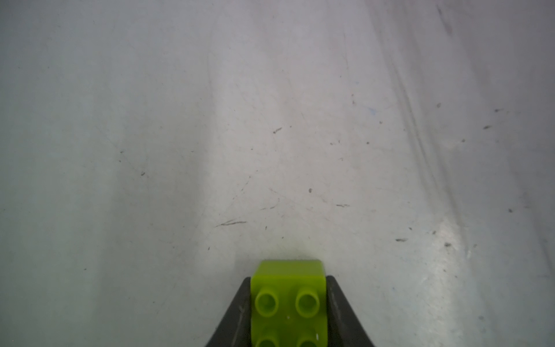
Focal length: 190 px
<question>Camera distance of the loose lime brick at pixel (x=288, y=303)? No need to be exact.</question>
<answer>About 0.07 metres.</answer>
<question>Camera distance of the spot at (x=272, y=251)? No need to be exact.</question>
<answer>About 0.09 metres.</answer>
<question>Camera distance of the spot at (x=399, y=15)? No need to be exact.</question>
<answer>About 0.10 metres.</answer>
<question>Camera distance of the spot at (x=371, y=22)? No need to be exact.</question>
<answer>About 0.10 metres.</answer>
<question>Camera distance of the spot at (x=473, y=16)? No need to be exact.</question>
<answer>About 0.09 metres.</answer>
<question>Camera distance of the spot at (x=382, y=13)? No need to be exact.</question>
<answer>About 0.10 metres.</answer>
